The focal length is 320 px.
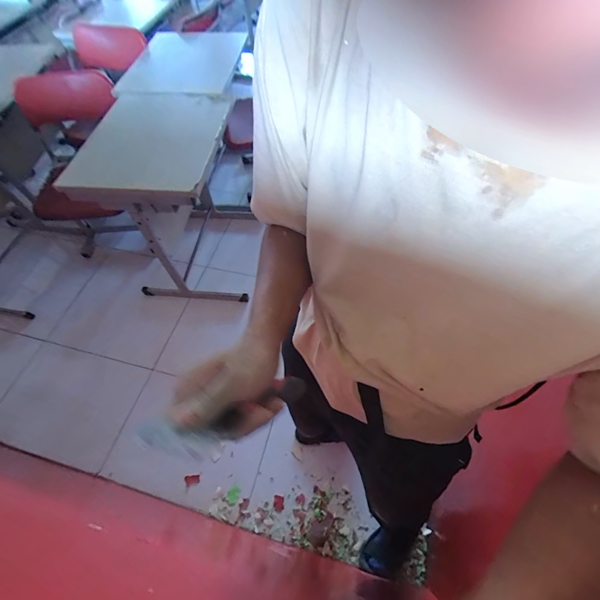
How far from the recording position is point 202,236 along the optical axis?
1.883m

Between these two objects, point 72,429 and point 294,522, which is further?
point 72,429

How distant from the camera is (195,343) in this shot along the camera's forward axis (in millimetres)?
1619

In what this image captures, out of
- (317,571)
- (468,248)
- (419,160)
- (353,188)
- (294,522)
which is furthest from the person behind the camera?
(294,522)

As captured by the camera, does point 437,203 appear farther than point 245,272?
No

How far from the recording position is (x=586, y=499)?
261mm

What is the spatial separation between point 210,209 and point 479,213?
6.286ft

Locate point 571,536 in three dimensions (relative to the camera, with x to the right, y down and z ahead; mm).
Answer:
(209, 182, 246)

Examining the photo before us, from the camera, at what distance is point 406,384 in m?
0.363

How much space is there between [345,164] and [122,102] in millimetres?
1654

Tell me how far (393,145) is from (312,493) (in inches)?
50.45

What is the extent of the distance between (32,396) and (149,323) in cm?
55.0

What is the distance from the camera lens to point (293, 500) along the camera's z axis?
3.897ft

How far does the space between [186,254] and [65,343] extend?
0.705m

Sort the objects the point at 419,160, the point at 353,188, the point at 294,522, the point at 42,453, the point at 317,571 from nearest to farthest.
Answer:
the point at 419,160
the point at 353,188
the point at 317,571
the point at 294,522
the point at 42,453

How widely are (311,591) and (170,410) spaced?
1.135m

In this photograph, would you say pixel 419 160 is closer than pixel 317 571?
Yes

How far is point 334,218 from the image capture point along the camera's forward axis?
0.301m

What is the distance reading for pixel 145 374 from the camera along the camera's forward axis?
1.566 metres

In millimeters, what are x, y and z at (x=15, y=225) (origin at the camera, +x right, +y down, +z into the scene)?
(-1570, -412, 1767)

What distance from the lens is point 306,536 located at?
1.119m

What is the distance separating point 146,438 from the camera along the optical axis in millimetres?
1327

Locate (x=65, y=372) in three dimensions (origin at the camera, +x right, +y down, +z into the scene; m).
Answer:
(-1.084, 0.334, 1.481)
